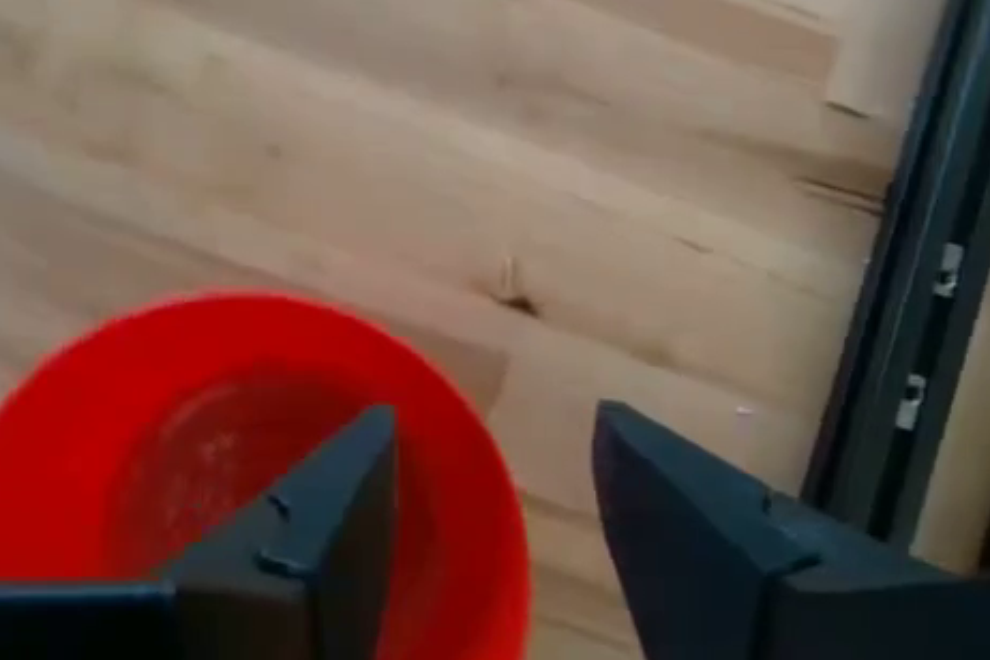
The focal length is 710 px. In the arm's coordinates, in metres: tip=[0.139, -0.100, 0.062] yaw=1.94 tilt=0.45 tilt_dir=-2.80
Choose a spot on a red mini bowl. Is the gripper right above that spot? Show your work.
Red mini bowl: pixel (159, 421)
Spot straight below the gripper: (471, 409)
Gap right in the image ≈ -0.076 m
Gap up in the image ≈ -0.003 m
Image right, in the arm's axes = (cos(yaw), sin(yaw)) = (cos(1.94), sin(1.94)) = (-0.361, 0.933)
Image up, in the arm's axes = (-sin(yaw), cos(yaw)) = (-0.933, -0.361)
Move = gap right · image right + gap up · image up = -0.076 · (-0.361, 0.933) + (-0.003) · (-0.933, -0.361) = (0.030, -0.070) m
New position = tip + move = (0.139, -0.100) + (0.030, -0.070) = (0.169, -0.170) m
Length of the move = √(0.030² + (-0.070)²) = 0.076 m
Lined up (within 0.02 m)? 0.076 ≥ 0.02, so no
